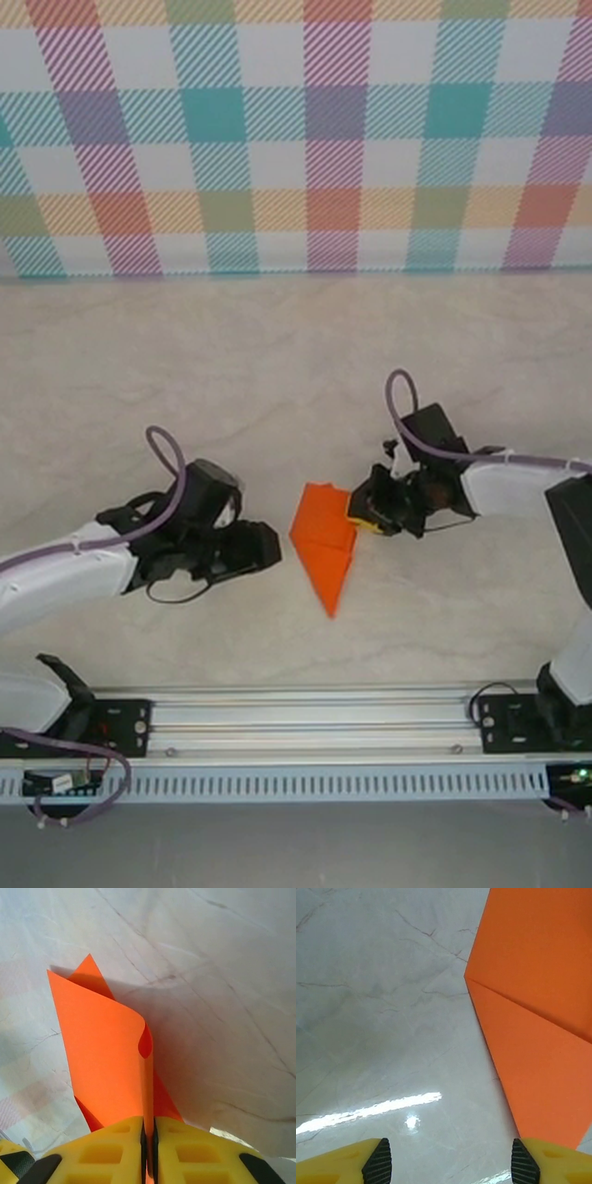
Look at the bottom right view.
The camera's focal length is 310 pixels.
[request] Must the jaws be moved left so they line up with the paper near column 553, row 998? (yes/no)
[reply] no
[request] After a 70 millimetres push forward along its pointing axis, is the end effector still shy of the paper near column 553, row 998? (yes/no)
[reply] yes
